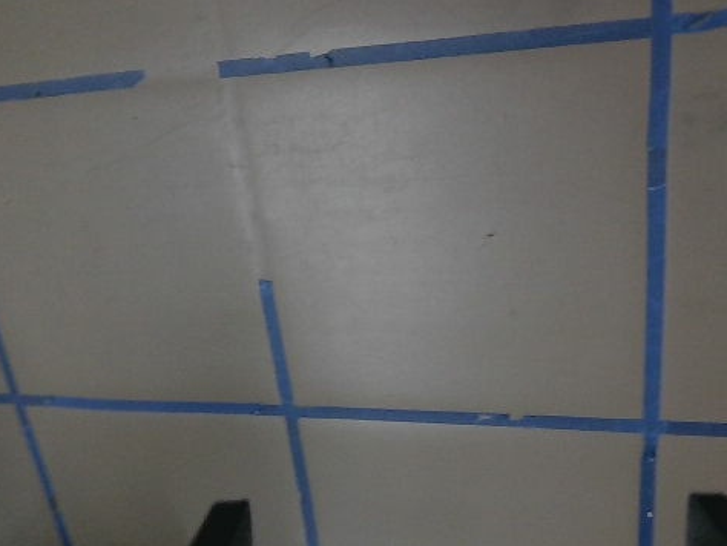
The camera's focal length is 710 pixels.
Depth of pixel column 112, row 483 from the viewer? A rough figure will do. 61 cm
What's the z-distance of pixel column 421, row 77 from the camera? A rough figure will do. 39 cm
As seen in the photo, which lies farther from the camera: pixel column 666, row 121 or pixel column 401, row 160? pixel column 401, row 160
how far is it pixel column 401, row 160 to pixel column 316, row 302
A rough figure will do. 12 cm
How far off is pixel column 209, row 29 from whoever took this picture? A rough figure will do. 42 cm
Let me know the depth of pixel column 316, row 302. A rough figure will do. 47 cm
